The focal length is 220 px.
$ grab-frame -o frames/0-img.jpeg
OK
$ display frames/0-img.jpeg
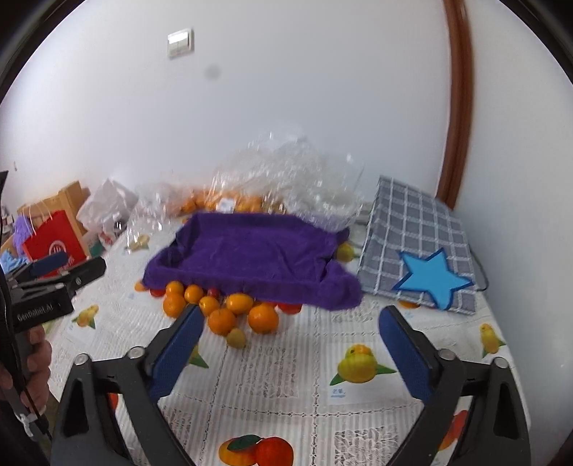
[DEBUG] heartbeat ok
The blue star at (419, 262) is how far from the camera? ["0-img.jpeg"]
The camera sees the blue star at (419, 262) at a depth of 37 centimetres.
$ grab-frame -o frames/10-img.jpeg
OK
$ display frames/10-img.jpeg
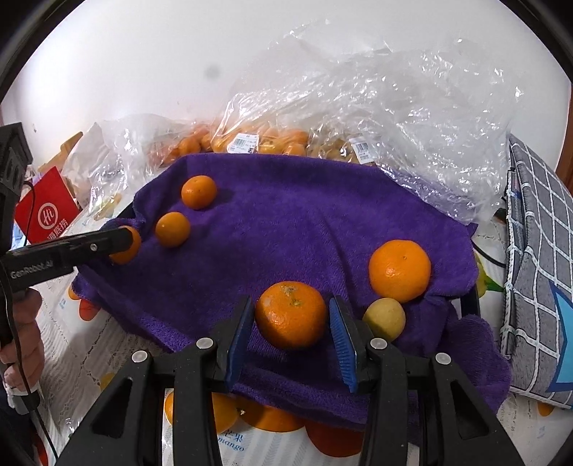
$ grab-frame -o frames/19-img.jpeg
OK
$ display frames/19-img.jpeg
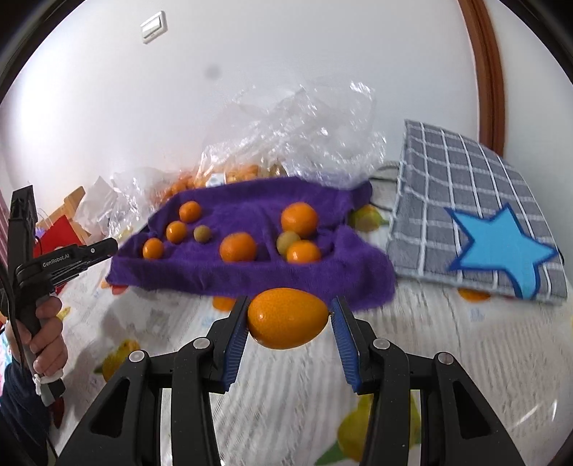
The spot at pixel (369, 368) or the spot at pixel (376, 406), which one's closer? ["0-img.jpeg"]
When the spot at pixel (376, 406) and the spot at pixel (369, 368) are compared by distance to the camera, the closer is the spot at pixel (376, 406).
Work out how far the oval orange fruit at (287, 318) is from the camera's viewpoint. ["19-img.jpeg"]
Along the camera's viewing axis, the oval orange fruit at (287, 318) is 9 centimetres out.
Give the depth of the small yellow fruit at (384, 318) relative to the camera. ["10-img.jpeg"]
The distance from the camera to the small yellow fruit at (384, 318) is 11 centimetres.
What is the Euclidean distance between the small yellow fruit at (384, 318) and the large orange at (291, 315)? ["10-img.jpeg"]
distance from the small yellow fruit at (384, 318) to the large orange at (291, 315) is roughly 5 centimetres
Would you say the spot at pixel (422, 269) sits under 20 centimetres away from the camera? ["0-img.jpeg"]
no
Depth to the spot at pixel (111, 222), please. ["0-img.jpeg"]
From the lens, the spot at pixel (111, 222) is about 58 centimetres away.
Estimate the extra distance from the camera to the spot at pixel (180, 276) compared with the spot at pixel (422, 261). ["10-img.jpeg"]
From the viewpoint, the spot at pixel (180, 276) is farther than the spot at pixel (422, 261) by approximately 5 centimetres.
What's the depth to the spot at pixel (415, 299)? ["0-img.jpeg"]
The depth at the spot at pixel (415, 299) is 30 centimetres.
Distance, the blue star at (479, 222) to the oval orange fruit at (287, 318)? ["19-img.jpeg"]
As the crow flies, the blue star at (479, 222) to the oval orange fruit at (287, 318) is 25 centimetres.
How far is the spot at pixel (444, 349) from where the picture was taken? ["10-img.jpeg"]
In camera coordinates, the spot at pixel (444, 349) has a depth of 10 centimetres.
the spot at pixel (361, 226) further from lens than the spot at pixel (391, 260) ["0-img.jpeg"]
yes
